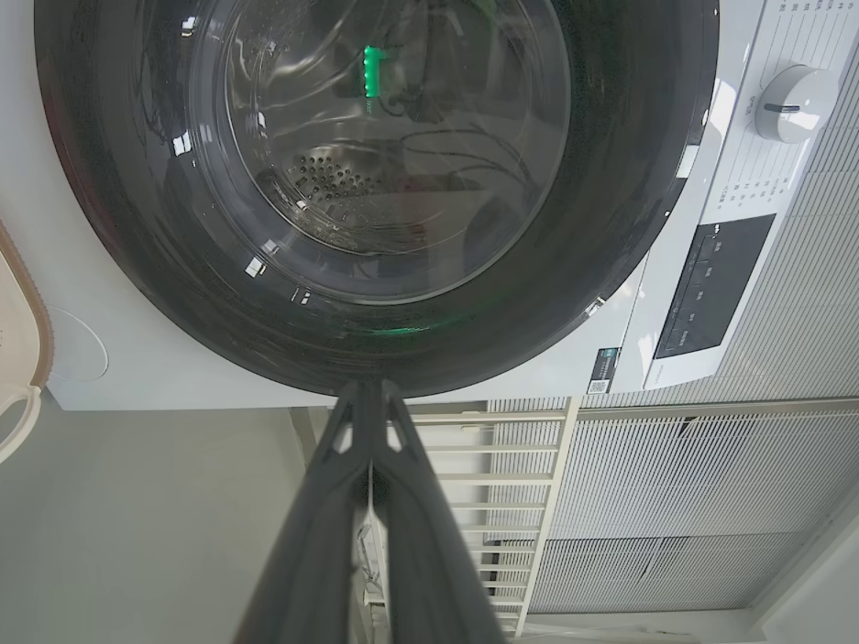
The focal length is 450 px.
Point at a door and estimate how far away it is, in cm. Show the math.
Position in the image: (606, 238)
Endpoints: (76, 198), (676, 198)
Span in pixels = 676 − 76 = 600 px
True span ≈ 43.7 cm
Depth = focal length × true span ÷ span in pixels = 450 × 43.7 ÷ 600 = 32.8 cm
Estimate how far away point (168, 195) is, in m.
0.34
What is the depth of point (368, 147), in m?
0.37
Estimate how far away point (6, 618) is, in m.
0.45
